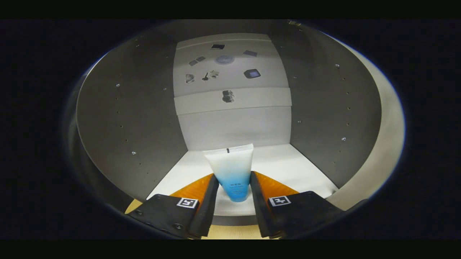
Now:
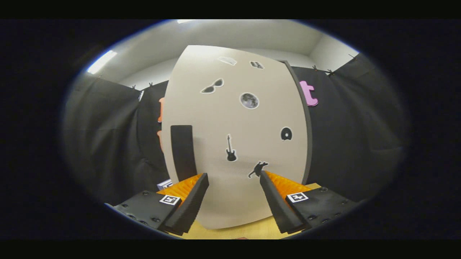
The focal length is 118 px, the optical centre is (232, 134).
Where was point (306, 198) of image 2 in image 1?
on the gripper
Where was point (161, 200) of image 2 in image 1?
on the gripper
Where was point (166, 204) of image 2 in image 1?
on the gripper
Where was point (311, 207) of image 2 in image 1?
on the gripper
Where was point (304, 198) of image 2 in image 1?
on the gripper
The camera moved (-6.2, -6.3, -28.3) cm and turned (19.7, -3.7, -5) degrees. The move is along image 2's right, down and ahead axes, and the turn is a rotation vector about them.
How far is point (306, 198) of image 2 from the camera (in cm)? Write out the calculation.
Match in image 1: it moves with the camera, so can't triangulate
Depth by eye ≈ 6.5 cm
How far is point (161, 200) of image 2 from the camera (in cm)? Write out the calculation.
Match in image 1: it moves with the camera, so can't triangulate
Depth by eye ≈ 6.3 cm
